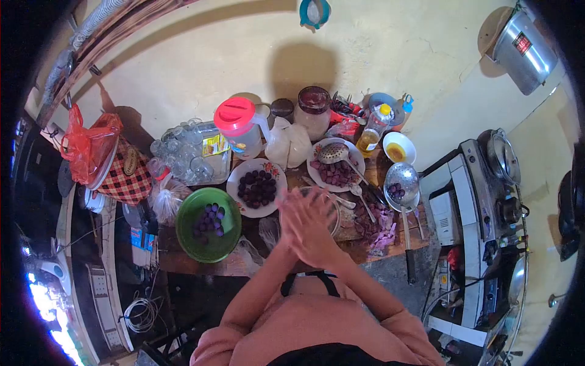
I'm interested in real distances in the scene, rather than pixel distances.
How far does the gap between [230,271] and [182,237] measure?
19.7 centimetres

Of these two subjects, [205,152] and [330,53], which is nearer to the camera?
[330,53]

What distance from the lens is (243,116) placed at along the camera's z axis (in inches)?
19.57

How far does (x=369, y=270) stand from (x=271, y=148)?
3.963 feet

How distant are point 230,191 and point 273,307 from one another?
421mm

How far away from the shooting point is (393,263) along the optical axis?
1284 mm

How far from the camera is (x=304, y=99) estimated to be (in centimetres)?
61.7

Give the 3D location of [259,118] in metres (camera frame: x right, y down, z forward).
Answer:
(-0.116, -0.189, 0.508)

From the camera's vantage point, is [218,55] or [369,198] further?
[369,198]

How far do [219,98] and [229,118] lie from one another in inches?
7.24

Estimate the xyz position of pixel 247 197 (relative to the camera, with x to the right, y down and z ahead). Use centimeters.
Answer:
(-18.2, 4.5, 62.8)

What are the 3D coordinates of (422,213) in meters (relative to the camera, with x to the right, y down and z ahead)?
(0.505, 0.121, 0.648)

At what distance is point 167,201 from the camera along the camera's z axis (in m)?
0.54

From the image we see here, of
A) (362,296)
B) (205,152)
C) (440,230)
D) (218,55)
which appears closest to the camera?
(362,296)

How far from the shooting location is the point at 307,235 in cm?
31.7

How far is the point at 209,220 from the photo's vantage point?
0.60 metres

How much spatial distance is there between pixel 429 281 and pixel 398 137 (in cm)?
148.4

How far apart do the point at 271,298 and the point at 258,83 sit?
2.076 ft

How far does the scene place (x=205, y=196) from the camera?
1.958ft

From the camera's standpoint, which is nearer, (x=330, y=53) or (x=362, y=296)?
(x=362, y=296)

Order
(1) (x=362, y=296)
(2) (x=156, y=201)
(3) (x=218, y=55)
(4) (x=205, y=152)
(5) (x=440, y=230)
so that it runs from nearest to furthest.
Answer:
(1) (x=362, y=296)
(3) (x=218, y=55)
(2) (x=156, y=201)
(4) (x=205, y=152)
(5) (x=440, y=230)

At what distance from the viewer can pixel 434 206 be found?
1386 millimetres

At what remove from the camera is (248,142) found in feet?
1.94
